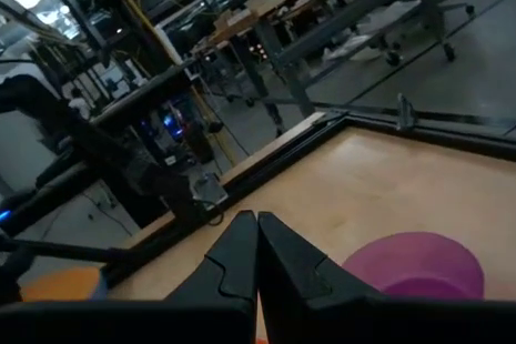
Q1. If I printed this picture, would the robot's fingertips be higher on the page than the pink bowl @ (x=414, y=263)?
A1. yes

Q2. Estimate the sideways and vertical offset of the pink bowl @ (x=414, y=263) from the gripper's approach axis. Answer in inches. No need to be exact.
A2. right 7 in and down 6 in

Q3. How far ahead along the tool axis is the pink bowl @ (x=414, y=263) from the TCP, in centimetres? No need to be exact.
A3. 19 cm

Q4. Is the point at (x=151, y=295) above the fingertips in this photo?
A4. no

